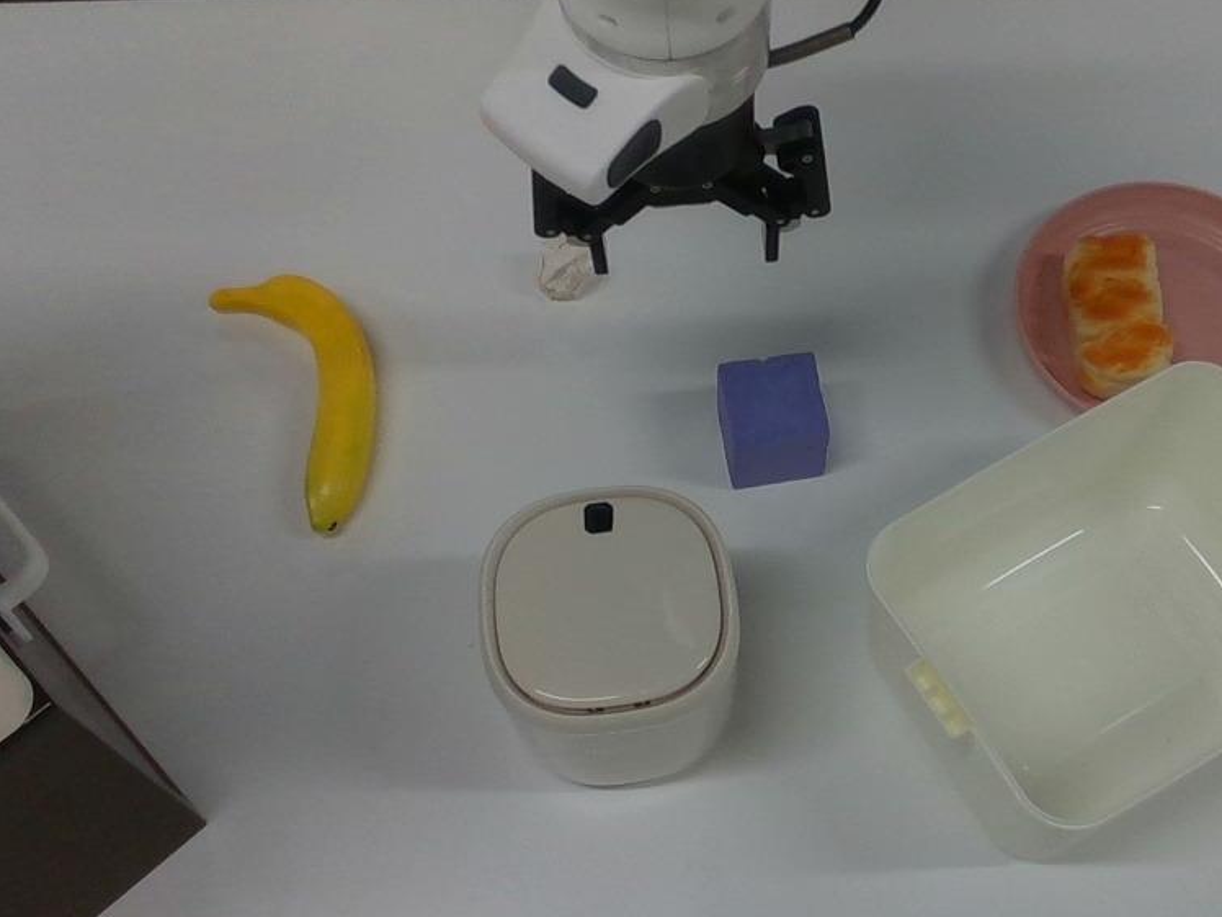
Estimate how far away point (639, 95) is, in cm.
58.4
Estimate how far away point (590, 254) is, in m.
0.775
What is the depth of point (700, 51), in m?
0.579
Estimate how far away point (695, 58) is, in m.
0.581
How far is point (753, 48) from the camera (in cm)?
60.3
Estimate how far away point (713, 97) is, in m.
0.608
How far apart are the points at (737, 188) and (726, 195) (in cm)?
0.6
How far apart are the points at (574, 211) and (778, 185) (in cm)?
10.6
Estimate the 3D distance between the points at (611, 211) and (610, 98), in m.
0.139
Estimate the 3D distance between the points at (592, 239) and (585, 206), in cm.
1.7
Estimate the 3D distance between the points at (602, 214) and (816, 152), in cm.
11.2
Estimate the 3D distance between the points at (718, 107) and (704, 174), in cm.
5.6
